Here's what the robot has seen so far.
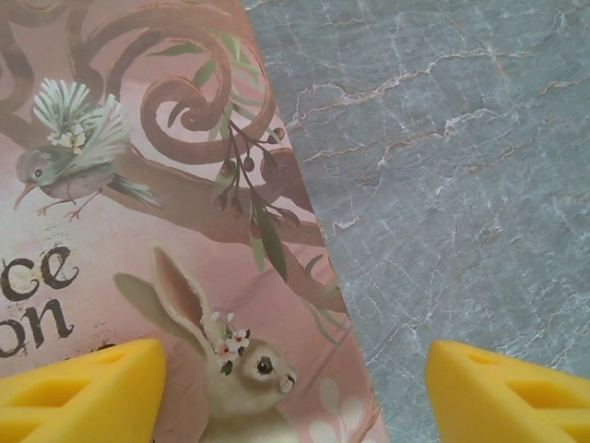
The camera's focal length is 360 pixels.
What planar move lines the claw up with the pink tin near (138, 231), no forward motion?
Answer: 4.2 cm to the left / 2.8 cm up.
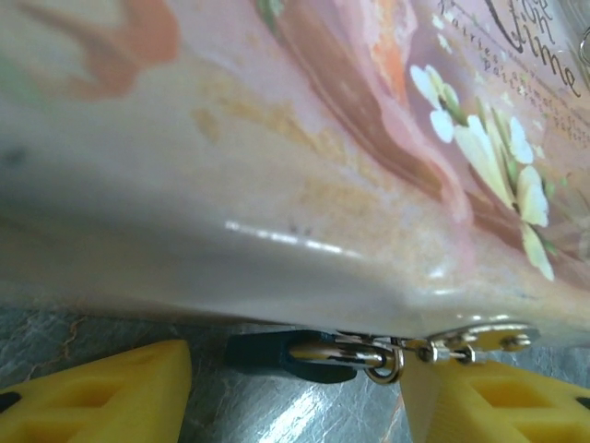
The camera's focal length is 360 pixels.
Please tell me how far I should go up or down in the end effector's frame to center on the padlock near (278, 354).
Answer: 1.0 cm up.
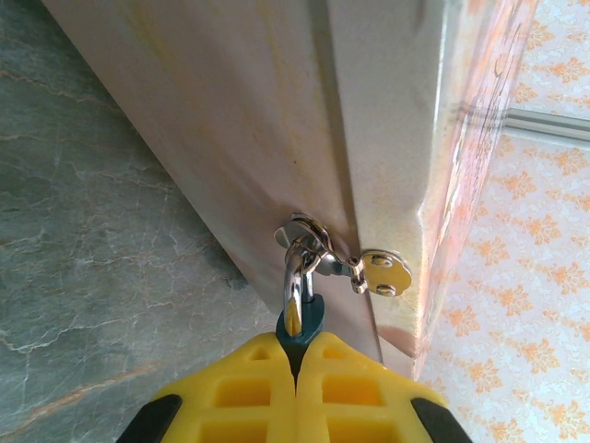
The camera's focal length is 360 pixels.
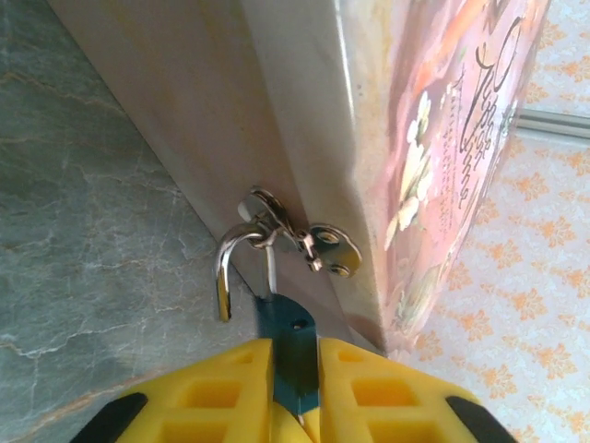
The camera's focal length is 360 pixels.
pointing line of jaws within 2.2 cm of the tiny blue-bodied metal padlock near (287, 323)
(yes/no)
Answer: Yes.
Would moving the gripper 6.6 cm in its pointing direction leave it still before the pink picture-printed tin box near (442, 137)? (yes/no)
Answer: No.
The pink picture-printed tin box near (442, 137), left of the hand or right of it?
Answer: Right.
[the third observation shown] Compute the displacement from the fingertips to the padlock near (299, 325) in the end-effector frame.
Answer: 0.1 cm to the right / 1.2 cm up / 0.2 cm back.
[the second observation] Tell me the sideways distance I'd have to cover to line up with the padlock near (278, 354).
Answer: 0.4 cm to the left.
